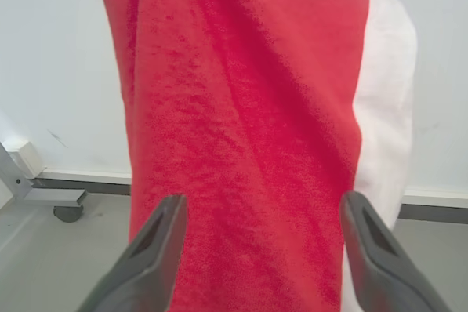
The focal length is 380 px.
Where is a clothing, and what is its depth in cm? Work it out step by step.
Pixel: (245, 117)
Edges: (131, 165), (408, 165)
Size in pixels = 408 - 131 = 277 px
Real size ≈ 12.0 cm
Depth = focal length · real size / size in pixels = 380 · 12.0 / 277 = 16.5 cm
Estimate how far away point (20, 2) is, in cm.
69.5
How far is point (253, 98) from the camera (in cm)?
15.6
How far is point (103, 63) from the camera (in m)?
0.729
